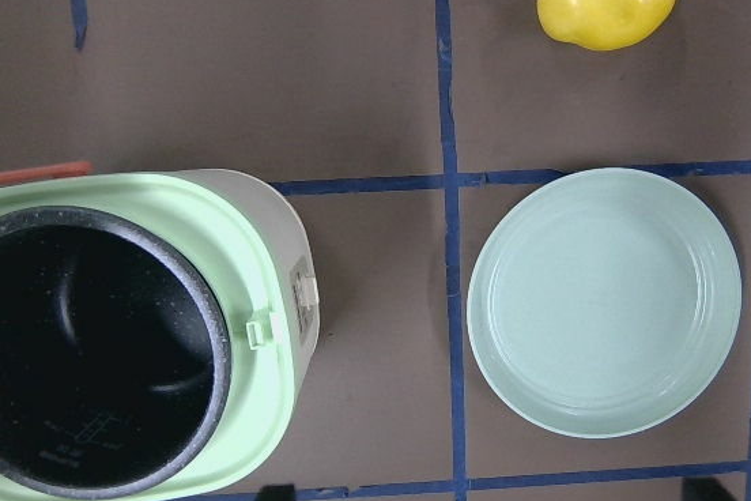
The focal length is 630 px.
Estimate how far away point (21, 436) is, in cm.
29.8
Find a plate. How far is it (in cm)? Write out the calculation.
Pixel: (603, 313)
Opposite edges: (468, 303), (740, 303)
Size in the image = 740 - 468 = 272 px
Real size ≈ 20.0 cm
Depth = focal length · real size / size in the image = 630 · 20.0 / 272 = 46.3 cm
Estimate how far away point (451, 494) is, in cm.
50.0
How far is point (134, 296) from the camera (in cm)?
40.3
